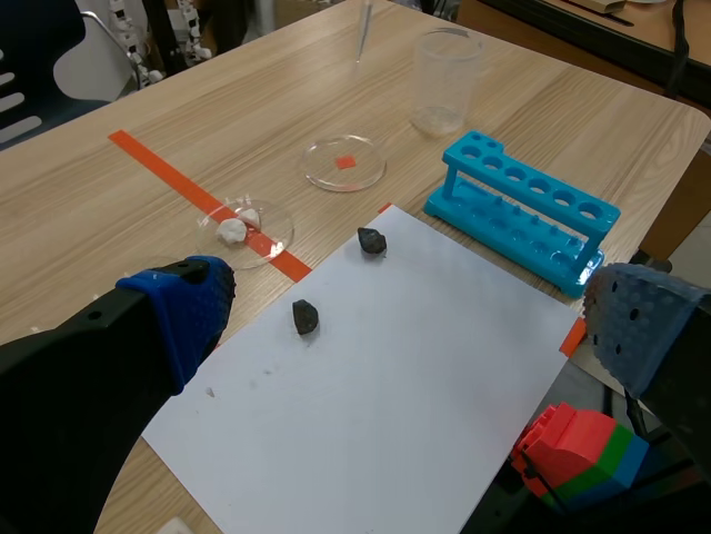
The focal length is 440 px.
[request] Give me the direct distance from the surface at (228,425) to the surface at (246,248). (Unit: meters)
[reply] 0.164 meters
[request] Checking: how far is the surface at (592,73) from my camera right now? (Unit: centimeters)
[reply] 61.8 centimeters
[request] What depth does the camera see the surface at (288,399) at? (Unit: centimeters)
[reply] 31.5 centimeters
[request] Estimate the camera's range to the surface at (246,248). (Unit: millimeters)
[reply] 404 millimeters
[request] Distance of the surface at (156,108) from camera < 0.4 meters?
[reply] no
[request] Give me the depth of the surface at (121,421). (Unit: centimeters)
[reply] 7.9 centimeters
